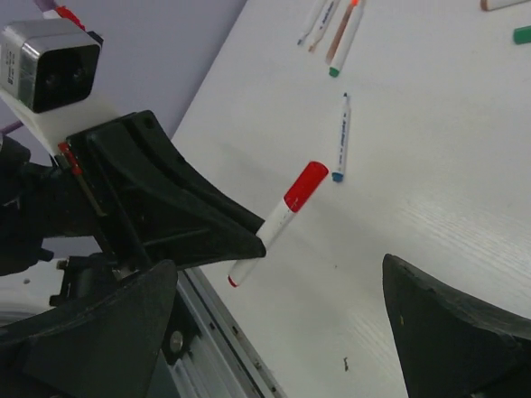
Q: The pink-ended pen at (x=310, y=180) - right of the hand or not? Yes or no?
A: yes
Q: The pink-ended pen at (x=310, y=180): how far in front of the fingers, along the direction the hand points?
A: I'd say 6.0 cm.
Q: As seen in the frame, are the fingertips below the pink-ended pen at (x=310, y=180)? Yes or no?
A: Yes.
